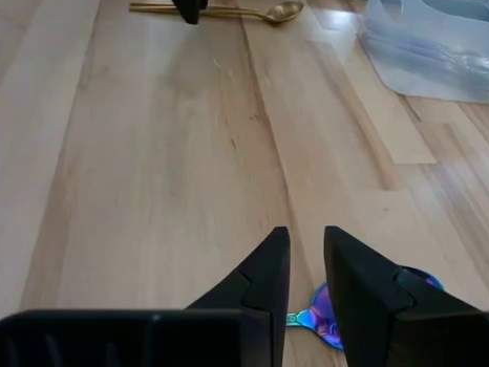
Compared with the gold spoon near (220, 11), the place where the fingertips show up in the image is lower.
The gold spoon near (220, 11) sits 33 cm from the gripper's fingertips.
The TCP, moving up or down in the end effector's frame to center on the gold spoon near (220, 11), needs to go 10 cm up.
